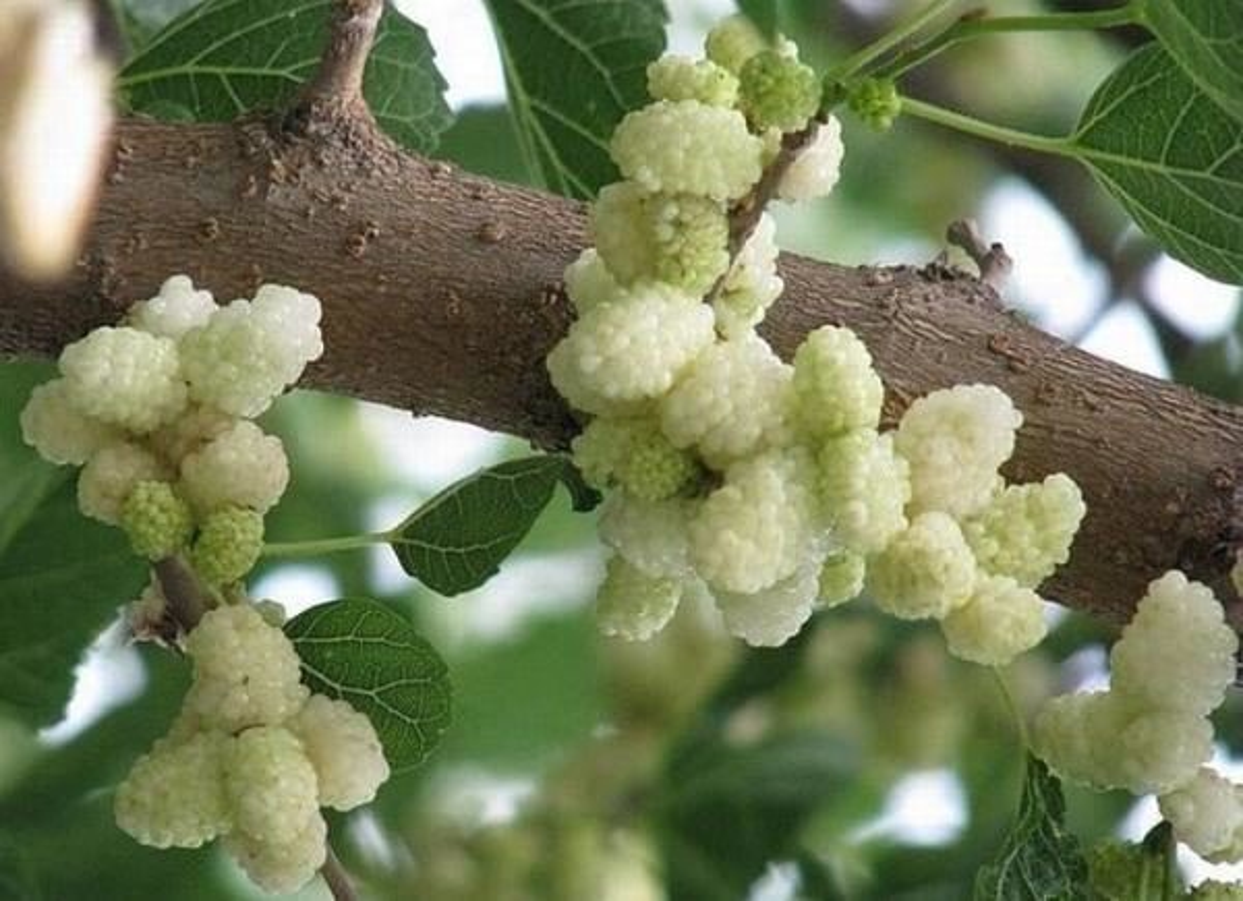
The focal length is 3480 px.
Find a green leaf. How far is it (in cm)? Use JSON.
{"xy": [483, 520], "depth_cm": 48.3}
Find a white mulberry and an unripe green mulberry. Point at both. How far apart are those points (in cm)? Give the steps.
White mulberry: at (628, 351), depth ≈ 41.4 cm
Unripe green mulberry: at (661, 237), depth ≈ 41.7 cm
Offset across the image ≈ 1.4 cm
Depth offset = 41.7 - 41.4 = 0.3 cm
Distance = √(offset across the image² + depth offset²) = √(1.4² + 0.3²) = 1.4 cm
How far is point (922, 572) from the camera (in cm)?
41.6
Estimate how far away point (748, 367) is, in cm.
42.0
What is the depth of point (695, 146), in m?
0.413
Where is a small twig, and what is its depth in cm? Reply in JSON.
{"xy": [761, 199], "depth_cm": 42.0}
